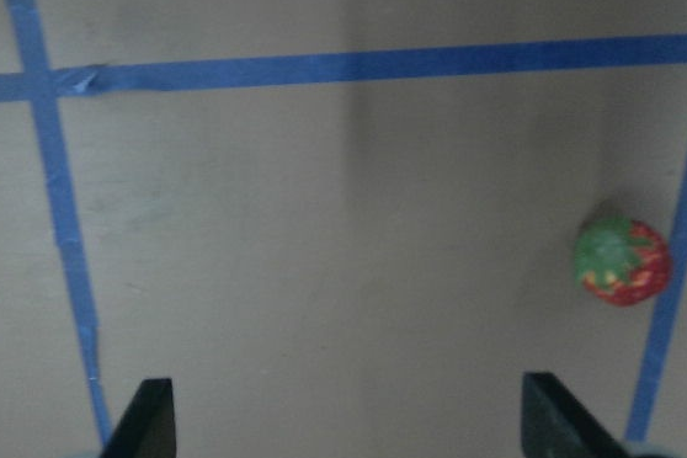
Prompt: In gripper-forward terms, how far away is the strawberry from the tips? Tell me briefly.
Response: 43 mm or so.

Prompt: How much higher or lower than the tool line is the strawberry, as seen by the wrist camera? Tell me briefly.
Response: The strawberry is 26 mm up.

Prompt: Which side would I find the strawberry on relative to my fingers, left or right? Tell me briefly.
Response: I'm going with right.

